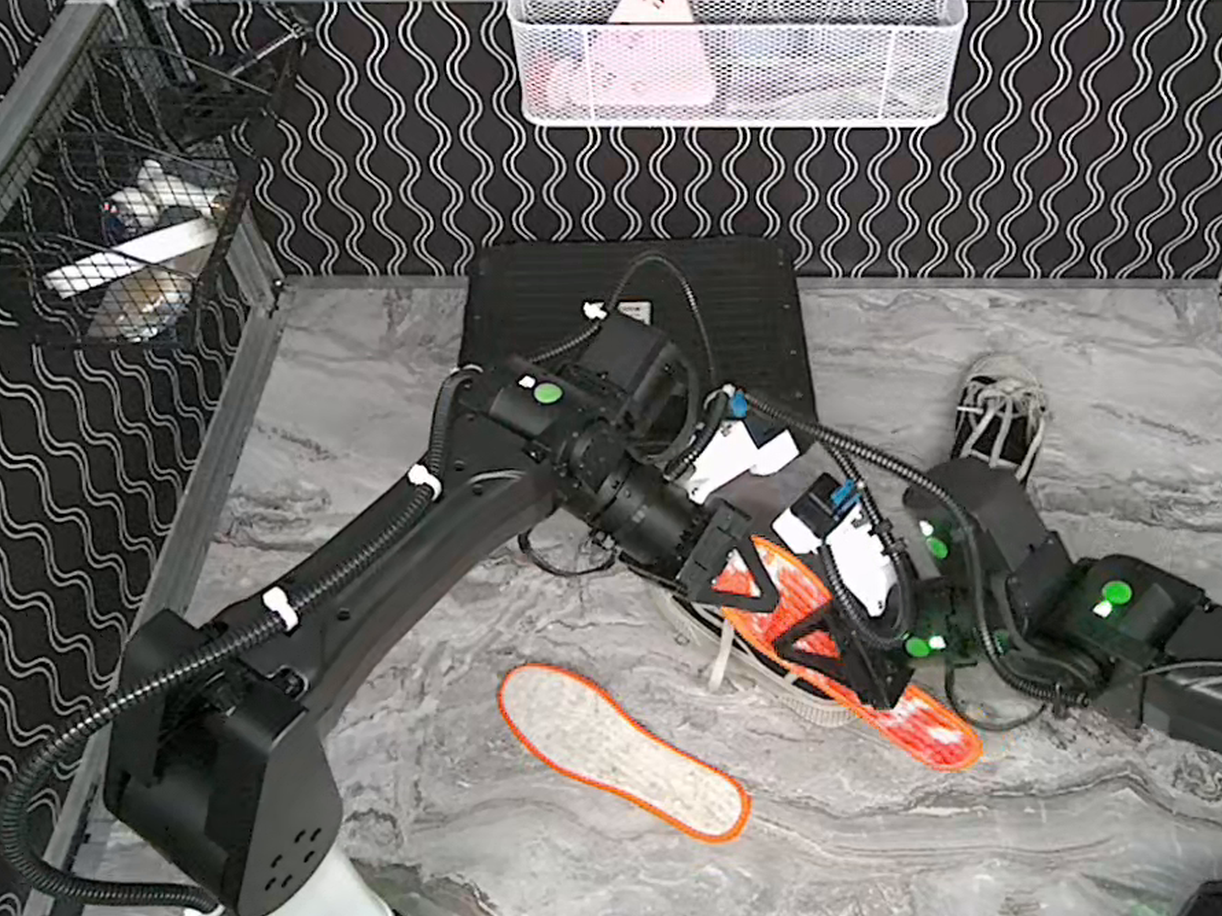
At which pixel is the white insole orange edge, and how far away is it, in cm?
(570, 720), 89.1 cm
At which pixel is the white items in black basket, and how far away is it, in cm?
(158, 231), 76.3 cm
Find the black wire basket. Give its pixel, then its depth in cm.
(106, 205), 85.4 cm
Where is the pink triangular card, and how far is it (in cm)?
(674, 67), 88.9 cm
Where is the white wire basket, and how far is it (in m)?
(667, 36), 0.942 m
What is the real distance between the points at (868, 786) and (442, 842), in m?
0.356
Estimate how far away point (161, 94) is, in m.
0.964
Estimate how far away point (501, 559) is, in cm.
99.9
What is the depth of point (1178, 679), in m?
0.521
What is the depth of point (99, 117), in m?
0.951
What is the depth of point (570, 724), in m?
0.889
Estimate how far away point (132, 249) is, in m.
0.746
